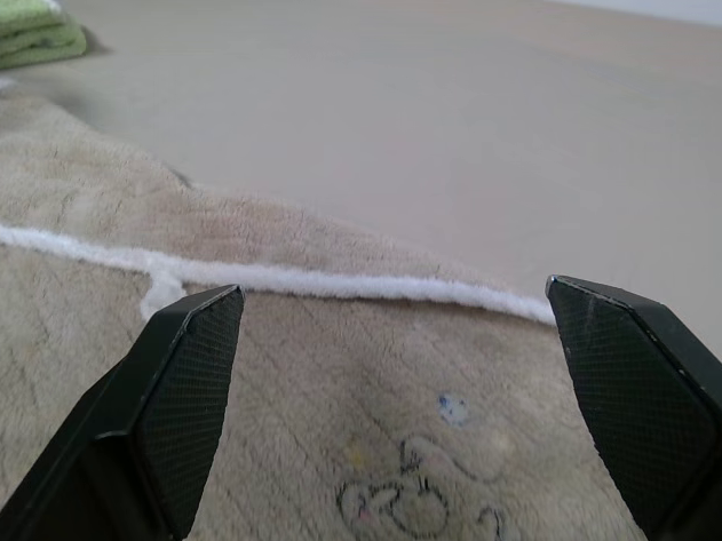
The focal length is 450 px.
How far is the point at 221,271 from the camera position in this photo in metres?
0.195

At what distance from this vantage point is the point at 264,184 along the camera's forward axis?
0.254m

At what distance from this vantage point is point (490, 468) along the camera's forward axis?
0.135 meters

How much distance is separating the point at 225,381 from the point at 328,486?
60 millimetres

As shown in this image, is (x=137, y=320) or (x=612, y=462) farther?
(x=137, y=320)

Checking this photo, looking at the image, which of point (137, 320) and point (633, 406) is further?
point (137, 320)

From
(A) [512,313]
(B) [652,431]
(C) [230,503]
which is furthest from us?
(A) [512,313]

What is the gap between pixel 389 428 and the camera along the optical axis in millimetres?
144

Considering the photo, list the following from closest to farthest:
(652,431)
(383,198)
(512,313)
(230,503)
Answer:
1. (652,431)
2. (230,503)
3. (512,313)
4. (383,198)

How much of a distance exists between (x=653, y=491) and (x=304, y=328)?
0.124 metres

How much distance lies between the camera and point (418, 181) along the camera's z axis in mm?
258

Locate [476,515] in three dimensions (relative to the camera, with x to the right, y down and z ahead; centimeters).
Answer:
(3.2, 6.8, 12.6)

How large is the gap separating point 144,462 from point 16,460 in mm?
117

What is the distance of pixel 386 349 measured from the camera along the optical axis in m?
0.165

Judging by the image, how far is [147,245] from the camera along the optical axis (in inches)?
8.33

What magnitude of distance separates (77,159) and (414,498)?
0.888 feet

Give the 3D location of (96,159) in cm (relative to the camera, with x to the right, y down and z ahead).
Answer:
(-16.0, -6.7, 27.0)

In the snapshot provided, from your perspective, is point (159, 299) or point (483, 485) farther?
point (159, 299)

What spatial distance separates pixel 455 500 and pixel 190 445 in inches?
3.41

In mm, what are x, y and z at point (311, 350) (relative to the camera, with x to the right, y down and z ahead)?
(-18, 29, 166)

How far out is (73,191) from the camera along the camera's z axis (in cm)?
24.6

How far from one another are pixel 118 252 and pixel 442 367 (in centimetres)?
15.5

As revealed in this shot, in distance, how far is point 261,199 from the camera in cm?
23.8
